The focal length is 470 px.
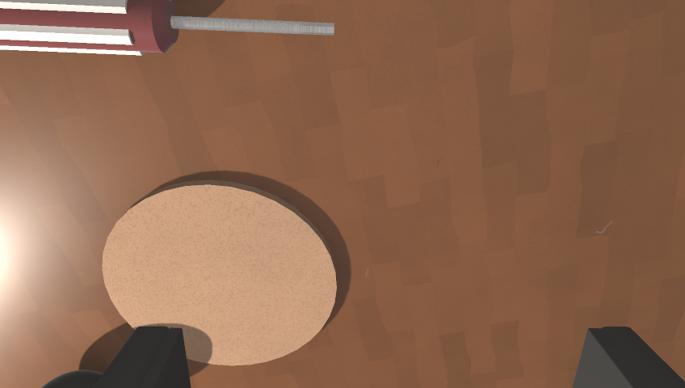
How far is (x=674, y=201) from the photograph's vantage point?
18.8 cm

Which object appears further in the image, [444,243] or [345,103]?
[444,243]

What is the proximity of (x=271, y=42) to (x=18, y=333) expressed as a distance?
0.606 feet

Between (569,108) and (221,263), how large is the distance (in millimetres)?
148

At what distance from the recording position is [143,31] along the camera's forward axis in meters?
0.135

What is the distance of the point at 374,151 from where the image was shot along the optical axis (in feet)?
0.575

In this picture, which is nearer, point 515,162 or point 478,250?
point 515,162

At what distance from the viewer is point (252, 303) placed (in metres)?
0.206

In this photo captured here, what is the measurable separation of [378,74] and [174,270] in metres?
0.117

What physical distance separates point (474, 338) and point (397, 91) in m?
0.129

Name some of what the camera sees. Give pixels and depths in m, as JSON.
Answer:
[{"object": "coaster", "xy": [221, 271], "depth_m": 0.197}, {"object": "screwdriver", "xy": [118, 26], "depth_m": 0.134}]

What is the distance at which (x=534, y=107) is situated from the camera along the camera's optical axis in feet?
0.550

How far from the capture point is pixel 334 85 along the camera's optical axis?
0.163 meters

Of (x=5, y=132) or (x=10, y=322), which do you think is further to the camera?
(x=10, y=322)

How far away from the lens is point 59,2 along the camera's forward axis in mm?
131

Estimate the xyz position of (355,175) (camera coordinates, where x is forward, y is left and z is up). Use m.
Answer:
(0.180, -0.005, 0.007)

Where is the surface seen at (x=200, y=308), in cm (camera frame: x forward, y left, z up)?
(20.7, 6.3, -5.1)

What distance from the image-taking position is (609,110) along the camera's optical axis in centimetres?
16.8
